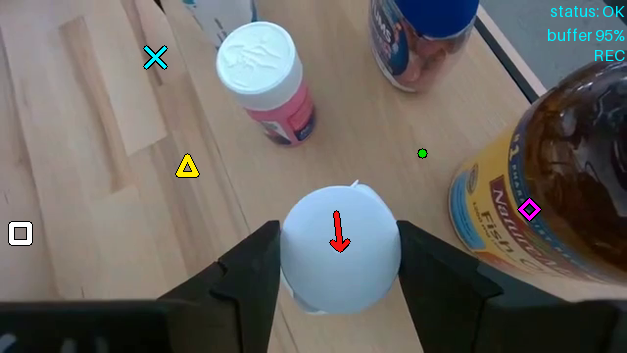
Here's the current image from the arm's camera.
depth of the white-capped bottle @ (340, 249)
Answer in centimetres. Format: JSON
{"value_cm": 10.0}

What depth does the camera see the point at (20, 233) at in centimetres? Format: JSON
{"value_cm": 28.6}

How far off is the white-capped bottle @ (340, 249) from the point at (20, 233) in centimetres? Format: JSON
{"value_cm": 33.2}

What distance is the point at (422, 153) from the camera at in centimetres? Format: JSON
{"value_cm": 20.3}

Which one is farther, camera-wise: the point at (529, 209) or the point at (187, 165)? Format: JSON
{"value": "point at (187, 165)"}

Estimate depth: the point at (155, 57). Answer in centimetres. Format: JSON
{"value_cm": 30.7}

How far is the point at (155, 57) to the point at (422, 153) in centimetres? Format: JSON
{"value_cm": 26.6}

